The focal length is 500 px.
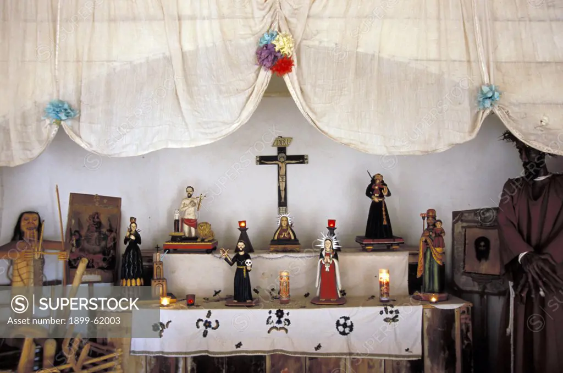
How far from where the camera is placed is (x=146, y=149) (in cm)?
358

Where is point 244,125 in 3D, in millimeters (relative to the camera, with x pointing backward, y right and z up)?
(-4652, -344, 567)

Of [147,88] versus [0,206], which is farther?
[0,206]

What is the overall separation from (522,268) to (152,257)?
9.93ft

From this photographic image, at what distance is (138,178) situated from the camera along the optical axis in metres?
4.62

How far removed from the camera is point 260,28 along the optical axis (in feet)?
11.9

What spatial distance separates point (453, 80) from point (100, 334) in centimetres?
326

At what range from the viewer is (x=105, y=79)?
3645 millimetres

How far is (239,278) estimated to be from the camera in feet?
13.1

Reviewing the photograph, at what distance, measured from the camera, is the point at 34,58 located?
3.66 m

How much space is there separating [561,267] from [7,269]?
4.39 metres

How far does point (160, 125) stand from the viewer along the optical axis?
358 centimetres

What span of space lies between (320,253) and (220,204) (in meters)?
1.08

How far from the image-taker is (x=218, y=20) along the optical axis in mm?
3654

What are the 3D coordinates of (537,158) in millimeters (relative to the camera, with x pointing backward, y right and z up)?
(-3873, 1976, 214)

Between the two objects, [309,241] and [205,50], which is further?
[309,241]

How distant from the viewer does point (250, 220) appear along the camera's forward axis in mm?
4633

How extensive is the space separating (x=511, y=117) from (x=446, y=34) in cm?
77

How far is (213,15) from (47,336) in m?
2.73

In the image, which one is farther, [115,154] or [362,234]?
[362,234]

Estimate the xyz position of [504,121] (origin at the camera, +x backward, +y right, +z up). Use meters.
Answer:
(-3.61, 1.60, 0.47)
